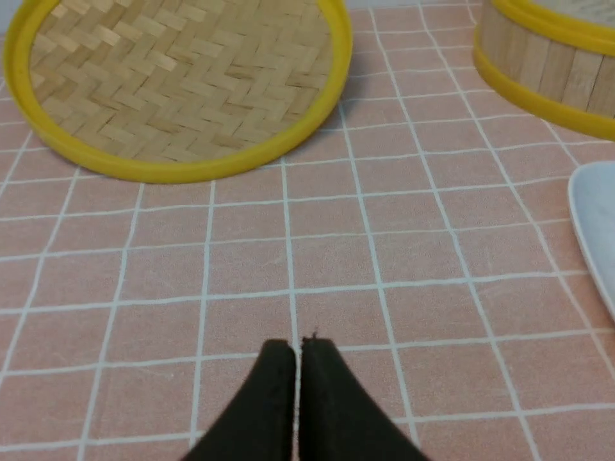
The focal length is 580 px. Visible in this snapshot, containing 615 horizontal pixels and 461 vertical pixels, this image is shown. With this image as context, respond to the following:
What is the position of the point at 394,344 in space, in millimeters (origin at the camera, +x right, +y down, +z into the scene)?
(42, 55, 280)

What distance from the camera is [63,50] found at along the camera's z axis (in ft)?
1.366

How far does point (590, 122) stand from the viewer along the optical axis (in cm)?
40.5

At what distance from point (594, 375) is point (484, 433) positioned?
62 mm

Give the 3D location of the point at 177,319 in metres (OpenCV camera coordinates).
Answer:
(-0.066, 0.045, 0.293)

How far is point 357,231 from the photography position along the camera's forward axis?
340mm

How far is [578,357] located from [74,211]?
0.956ft

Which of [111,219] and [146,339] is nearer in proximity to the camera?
[146,339]

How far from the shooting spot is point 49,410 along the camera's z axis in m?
0.255

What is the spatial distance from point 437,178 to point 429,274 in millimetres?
87

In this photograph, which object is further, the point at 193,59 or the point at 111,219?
the point at 193,59

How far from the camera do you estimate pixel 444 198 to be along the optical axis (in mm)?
363

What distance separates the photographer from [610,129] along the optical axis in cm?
40.1

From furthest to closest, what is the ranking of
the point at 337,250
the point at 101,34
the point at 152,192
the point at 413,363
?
the point at 101,34, the point at 152,192, the point at 337,250, the point at 413,363

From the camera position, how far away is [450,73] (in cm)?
47.9

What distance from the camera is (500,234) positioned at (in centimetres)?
33.7

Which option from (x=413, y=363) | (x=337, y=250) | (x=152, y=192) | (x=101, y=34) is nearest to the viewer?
(x=413, y=363)

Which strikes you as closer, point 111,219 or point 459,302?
point 459,302

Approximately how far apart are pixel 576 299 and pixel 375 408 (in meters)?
0.248

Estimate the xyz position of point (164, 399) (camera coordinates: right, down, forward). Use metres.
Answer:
(-0.065, 0.076, 0.259)

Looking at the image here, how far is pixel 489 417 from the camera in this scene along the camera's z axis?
0.825 feet

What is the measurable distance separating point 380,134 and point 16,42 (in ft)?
0.867

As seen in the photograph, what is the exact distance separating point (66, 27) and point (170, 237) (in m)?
0.200
